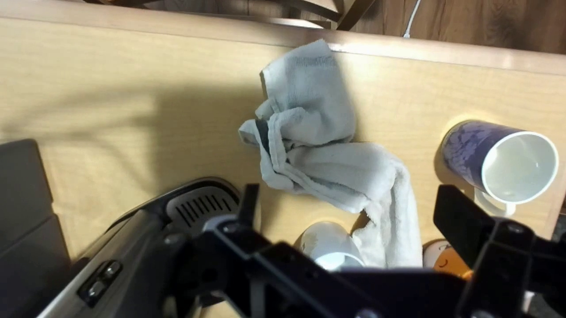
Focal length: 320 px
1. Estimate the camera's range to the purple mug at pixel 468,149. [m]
0.363
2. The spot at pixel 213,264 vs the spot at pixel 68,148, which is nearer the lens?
spot at pixel 213,264
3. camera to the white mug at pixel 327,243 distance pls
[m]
0.381
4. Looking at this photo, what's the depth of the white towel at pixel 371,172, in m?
0.378
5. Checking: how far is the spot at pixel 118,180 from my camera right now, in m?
0.424
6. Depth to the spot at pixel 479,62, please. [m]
0.394
